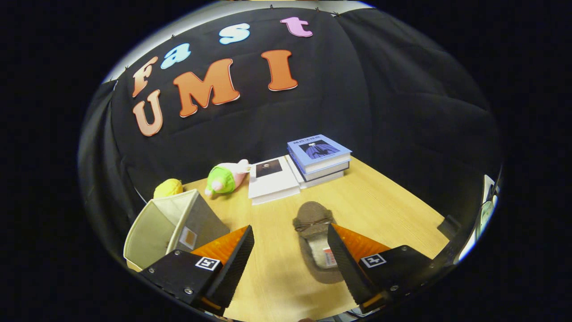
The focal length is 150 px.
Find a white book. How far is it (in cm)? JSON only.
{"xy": [273, 184], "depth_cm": 46.0}
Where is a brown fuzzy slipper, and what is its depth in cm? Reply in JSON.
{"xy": [313, 219], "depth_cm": 25.6}
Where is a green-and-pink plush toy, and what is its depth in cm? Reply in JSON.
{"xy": [227, 173], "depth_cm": 47.1}
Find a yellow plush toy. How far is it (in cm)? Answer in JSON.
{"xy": [170, 188], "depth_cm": 49.4}
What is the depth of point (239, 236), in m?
0.115
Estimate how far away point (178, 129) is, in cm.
61.9
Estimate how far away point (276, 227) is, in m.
0.337
